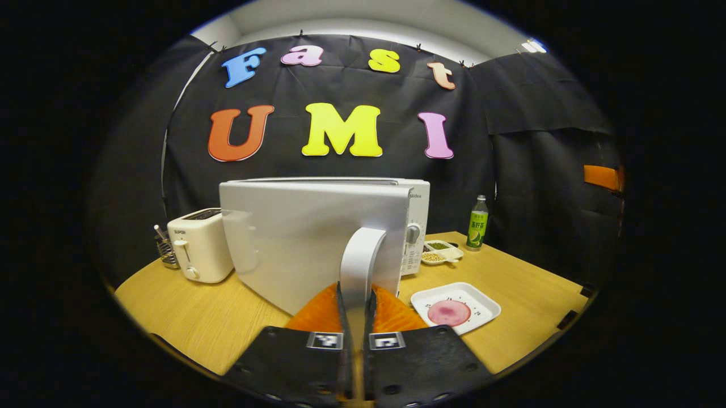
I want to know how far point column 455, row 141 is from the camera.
76.3 cm

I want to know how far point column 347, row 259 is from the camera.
10.8 cm

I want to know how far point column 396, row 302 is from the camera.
9.8 cm

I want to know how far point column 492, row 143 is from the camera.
78.9 cm

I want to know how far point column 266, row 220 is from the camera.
17.2 cm

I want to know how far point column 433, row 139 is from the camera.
74.2 cm

